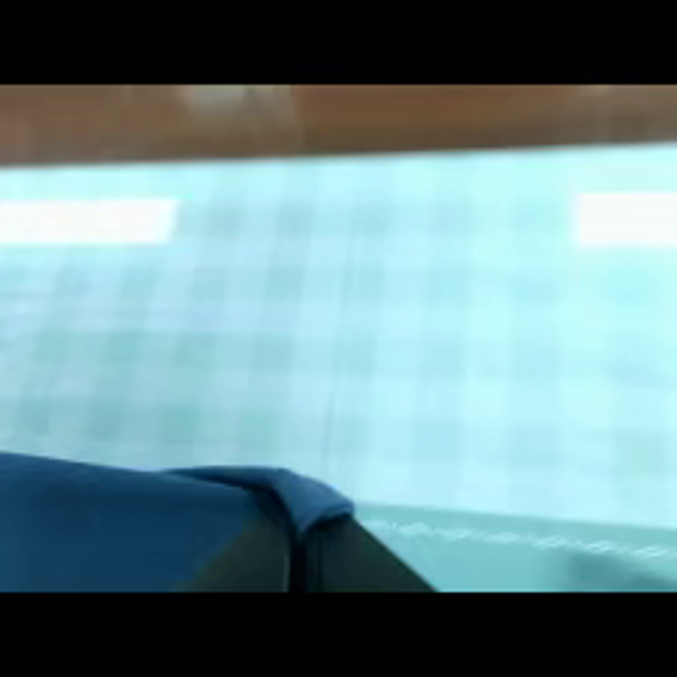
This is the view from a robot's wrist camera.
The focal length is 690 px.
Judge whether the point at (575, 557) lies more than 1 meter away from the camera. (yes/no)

No.

